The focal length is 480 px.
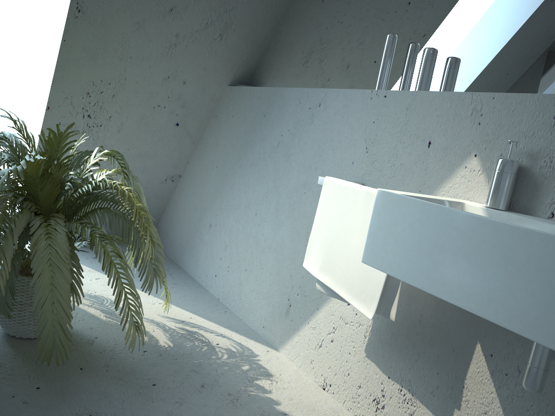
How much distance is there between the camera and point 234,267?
2.67m

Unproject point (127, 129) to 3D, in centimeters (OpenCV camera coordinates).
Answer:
(-91, -48, 290)

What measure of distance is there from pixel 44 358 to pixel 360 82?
1.63 m

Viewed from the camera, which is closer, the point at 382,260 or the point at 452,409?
the point at 382,260

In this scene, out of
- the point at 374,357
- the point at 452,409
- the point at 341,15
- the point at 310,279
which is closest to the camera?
the point at 452,409

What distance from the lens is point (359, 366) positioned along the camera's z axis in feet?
5.97

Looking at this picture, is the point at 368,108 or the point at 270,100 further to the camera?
the point at 270,100

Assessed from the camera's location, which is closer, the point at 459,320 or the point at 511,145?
the point at 511,145

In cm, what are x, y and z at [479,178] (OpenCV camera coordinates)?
(62, -9, 146)

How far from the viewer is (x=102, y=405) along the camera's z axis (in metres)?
1.60

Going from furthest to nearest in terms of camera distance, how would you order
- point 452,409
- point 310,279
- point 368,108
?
point 310,279, point 368,108, point 452,409

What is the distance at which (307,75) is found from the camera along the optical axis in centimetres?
243

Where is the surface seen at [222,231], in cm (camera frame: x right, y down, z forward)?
(-32, 14, 281)

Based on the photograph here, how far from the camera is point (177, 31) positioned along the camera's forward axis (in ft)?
8.26

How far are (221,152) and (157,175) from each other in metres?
0.63

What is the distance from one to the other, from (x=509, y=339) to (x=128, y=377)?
4.32ft

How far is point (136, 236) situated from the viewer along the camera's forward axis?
1.89 m

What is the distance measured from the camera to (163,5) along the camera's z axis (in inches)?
94.0

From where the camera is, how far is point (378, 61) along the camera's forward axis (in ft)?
6.64

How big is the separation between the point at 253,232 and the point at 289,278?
0.39m

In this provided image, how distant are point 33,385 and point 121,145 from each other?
1677 millimetres

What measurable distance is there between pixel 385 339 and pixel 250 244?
1.02 metres

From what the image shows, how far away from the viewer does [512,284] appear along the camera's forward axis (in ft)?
3.10
